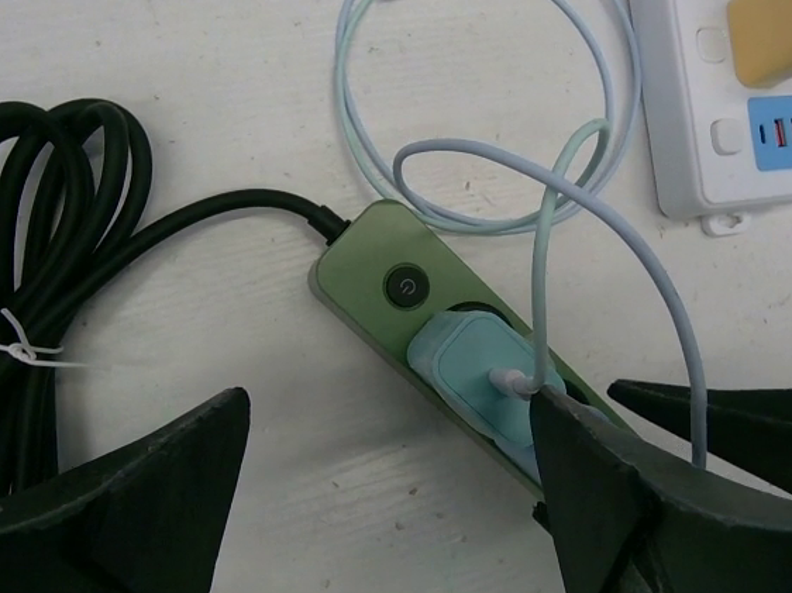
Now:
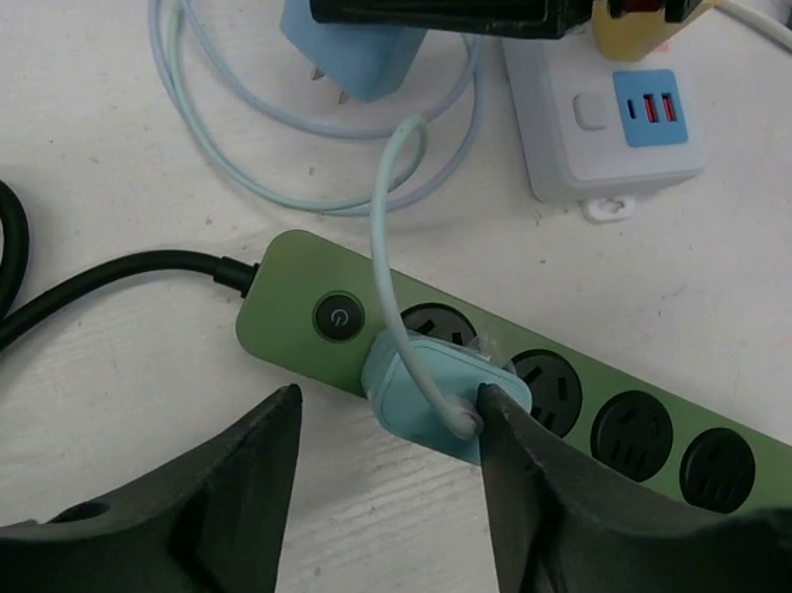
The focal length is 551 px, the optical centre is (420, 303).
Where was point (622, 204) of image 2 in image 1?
[739, 220]
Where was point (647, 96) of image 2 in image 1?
[777, 121]
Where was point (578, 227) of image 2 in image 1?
[697, 240]
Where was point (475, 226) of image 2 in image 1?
[606, 237]
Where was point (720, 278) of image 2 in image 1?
out of view
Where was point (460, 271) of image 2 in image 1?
[591, 278]
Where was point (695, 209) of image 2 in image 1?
out of view
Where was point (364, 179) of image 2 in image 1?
[512, 193]
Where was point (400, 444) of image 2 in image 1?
hidden
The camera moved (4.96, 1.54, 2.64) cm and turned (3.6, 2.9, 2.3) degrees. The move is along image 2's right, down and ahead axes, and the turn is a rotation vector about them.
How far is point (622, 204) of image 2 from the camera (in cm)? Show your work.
Match in image 1: (739, 220)
Lens distortion: small
Without the rotation = (739, 220) rotated by (-3.6, -2.9, -2.3) degrees = (698, 245)
Disparity in x = 698 - 622 = 76 px
Pixels from centre = 698 - 420 = 278 px
Depth = (focal length × move right - pixels from centre × move ahead) / disparity = (551 × 4.96 - 278 × 2.64) / 76 = (2732.96 - 733.92) / 76 = 1999.04 / 76 = 26.3 cm
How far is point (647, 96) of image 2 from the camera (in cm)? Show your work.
Match in image 1: (777, 121)
Lens distortion: small
Without the rotation = (777, 121) rotated by (-3.6, -2.9, -2.3) degrees = (726, 151)
Disparity in x = 726 - 647 = 79 px
Pixels from centre = 726 - 420 = 306 px
Depth = (focal length × move right - pixels from centre × move ahead) / disparity = (551 × 4.96 - 306 × 2.64) / 79 = (2732.96 - 807.84) / 79 = 1925.12 / 79 = 24.4 cm
